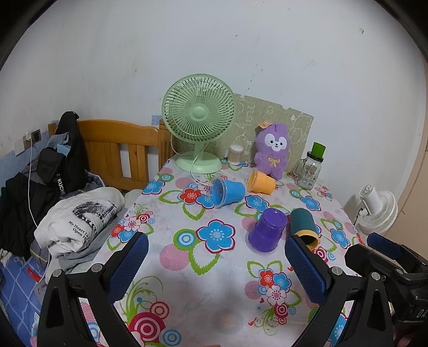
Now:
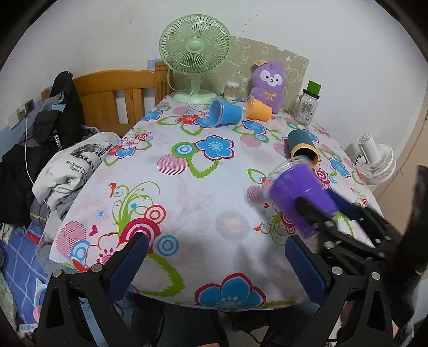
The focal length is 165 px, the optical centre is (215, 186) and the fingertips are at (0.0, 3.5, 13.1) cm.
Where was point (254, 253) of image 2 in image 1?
[246, 344]
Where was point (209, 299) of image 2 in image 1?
out of view
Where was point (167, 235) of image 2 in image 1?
[171, 329]
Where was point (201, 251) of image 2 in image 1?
[200, 341]
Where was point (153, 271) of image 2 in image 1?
out of view
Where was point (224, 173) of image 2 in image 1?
[224, 268]
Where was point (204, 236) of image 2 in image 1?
[202, 330]
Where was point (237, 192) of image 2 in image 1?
[235, 288]
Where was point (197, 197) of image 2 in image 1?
[197, 295]
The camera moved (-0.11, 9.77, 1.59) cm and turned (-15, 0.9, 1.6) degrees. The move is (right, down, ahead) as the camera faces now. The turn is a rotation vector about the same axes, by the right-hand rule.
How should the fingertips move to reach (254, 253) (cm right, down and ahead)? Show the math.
In image 1: (246, 344)
Lens distortion: too large to triangulate
Estimated depth ≈ 19.3 cm
Right of the camera ≈ 5.0 cm
Down from the camera ≈ 8.6 cm
Offset = (right, down, depth) − fingertips = (5.0, 8.6, 19.3) − (0.0, 3.5, 13.1) = (5.0, 5.1, 6.2) cm
Between the fingers? no
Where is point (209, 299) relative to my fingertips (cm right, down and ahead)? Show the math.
In image 1: out of view, so can't triangulate
Estimated depth ≈ 14.9 cm
Right of the camera ≈ -0.6 cm
Down from the camera ≈ 12.3 cm
Offset = (right, down, depth) − fingertips = (-0.6, 12.3, 14.9) − (0.0, 3.5, 13.1) = (-0.6, 8.8, 1.8) cm
Between the fingers? no
